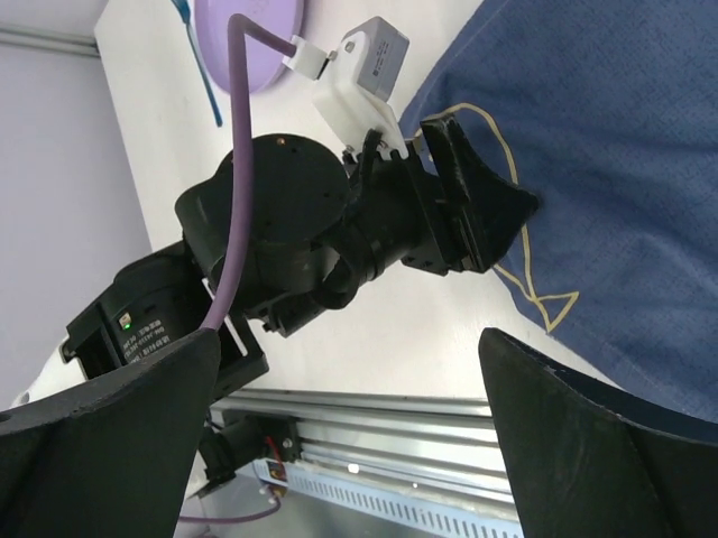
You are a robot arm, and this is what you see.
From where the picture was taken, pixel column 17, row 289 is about 0.74 metres away.
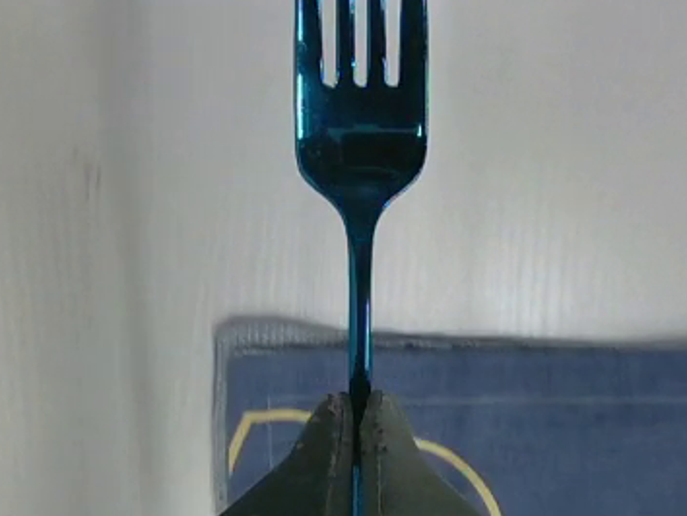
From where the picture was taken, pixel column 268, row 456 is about 0.28 metres away.
